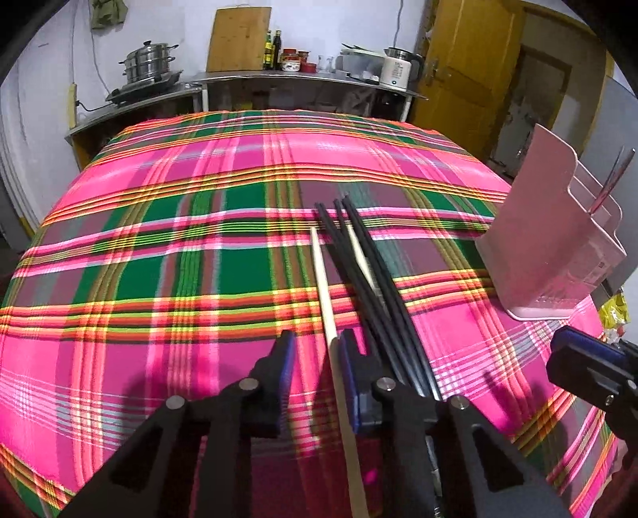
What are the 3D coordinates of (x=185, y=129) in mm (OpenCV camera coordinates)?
(-216, -241, 316)

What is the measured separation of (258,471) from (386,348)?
0.304 ft

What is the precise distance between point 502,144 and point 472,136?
6.095ft

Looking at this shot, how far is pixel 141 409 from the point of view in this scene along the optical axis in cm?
8.9

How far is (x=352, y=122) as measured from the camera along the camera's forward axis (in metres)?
0.392

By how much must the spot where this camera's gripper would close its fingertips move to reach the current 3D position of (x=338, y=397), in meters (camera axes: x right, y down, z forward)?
(0.012, 0.027, -0.020)

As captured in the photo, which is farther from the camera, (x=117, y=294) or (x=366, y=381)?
(x=117, y=294)

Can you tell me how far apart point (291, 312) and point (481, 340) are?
0.430ft

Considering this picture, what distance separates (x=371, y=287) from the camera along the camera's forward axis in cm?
15.0

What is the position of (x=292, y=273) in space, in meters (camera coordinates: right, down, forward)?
(-0.014, -0.001, 0.156)

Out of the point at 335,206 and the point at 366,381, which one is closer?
the point at 366,381

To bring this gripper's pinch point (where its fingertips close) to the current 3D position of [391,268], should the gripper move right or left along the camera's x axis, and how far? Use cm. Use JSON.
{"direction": "right", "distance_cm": 5.4}

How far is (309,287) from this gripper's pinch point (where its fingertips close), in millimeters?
34

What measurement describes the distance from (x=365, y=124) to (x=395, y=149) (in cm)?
12.2

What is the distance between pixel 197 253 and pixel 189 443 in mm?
128

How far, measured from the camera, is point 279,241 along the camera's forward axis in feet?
0.563

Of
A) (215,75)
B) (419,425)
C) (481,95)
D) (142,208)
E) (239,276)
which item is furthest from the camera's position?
(481,95)

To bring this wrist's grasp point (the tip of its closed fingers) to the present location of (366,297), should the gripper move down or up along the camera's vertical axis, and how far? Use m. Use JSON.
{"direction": "up", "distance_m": 0.021}

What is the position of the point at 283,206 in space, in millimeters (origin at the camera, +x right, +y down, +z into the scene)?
(-26, -55, 193)

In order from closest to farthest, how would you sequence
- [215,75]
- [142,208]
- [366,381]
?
[366,381], [142,208], [215,75]

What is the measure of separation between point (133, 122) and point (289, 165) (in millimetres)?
1194

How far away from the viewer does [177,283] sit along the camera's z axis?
0.139m

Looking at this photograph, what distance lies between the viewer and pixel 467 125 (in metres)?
1.233

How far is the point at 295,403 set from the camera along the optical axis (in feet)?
0.353

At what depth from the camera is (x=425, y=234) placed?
0.198 meters

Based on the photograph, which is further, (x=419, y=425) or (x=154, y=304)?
(x=154, y=304)

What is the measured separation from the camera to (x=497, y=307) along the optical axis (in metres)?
0.159
